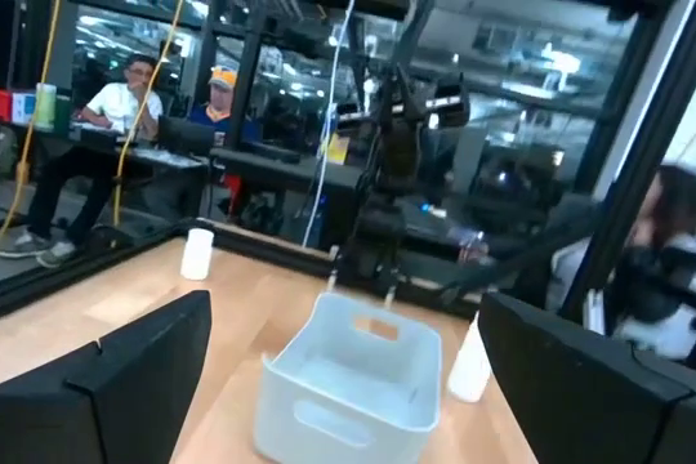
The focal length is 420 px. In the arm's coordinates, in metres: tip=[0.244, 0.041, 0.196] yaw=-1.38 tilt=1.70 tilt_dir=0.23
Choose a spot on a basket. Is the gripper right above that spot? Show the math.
Basket: at (349, 387)
Going straight down, the gripper lands: below the picture
Error right in the picture ≈ 0.104 m
Error up in the picture ≈ 0.310 m
Picture right, in the arm's axes = (cos(yaw), sin(yaw)) = (cos(-1.38), sin(-1.38)) = (0.190, -0.982)
Picture up, in the arm's axes = (-sin(yaw), cos(yaw)) = (0.982, 0.190)
Move = error right × picture right + error up × picture up = 0.104 × (0.190, -0.982) + 0.310 × (0.982, 0.190) = (0.324, -0.043) m
New position = tip + move = (0.244, 0.041) + (0.324, -0.043) = (0.568, -0.002) m
Distance to move = √(0.324² + (-0.043)²) = 0.327 m
Lined up (within 0.02 m)? 0.327 ≥ 0.02, so no
